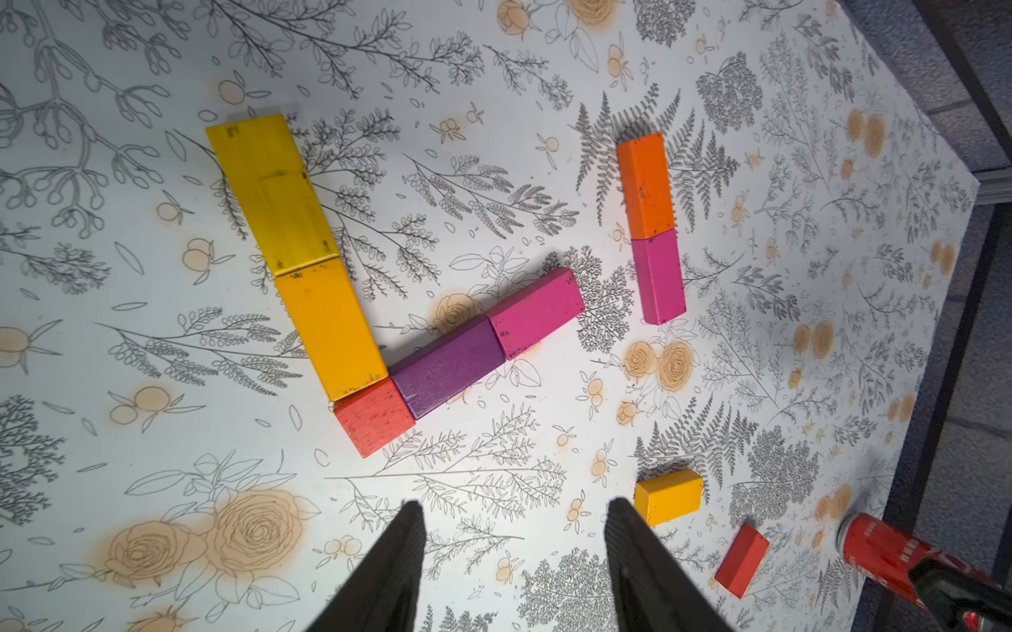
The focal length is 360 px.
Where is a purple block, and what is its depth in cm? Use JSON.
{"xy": [455, 361], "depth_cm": 19.7}
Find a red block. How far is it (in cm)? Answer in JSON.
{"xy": [746, 554], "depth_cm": 34.8}
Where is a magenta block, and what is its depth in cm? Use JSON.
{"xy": [655, 253], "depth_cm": 24.7}
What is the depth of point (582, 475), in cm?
26.5
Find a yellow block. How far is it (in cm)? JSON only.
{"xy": [254, 146], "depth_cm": 14.8}
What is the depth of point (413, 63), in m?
0.182
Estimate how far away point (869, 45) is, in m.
0.346
